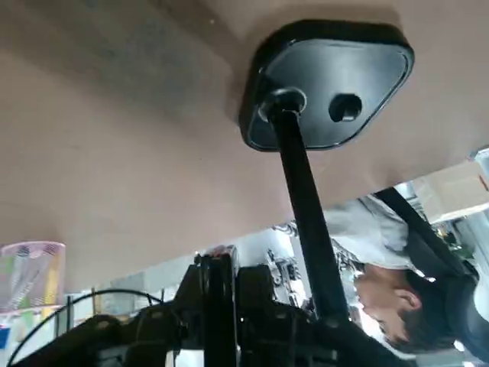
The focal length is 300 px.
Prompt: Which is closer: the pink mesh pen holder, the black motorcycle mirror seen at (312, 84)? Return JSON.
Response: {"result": "black motorcycle mirror"}

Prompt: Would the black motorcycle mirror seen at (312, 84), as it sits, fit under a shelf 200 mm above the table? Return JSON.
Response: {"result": true}

